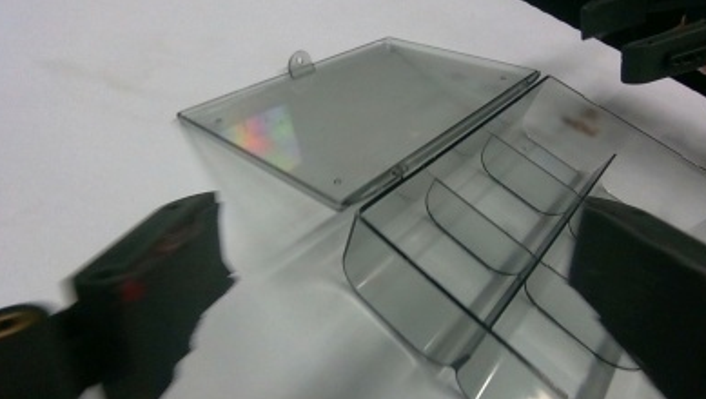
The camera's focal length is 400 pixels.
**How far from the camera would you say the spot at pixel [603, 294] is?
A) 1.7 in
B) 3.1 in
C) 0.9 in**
B) 3.1 in

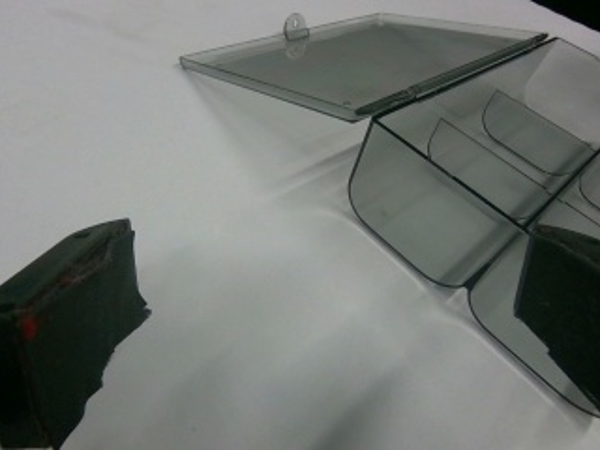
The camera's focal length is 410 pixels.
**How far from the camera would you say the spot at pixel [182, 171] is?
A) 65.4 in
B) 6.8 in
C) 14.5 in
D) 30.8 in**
B) 6.8 in

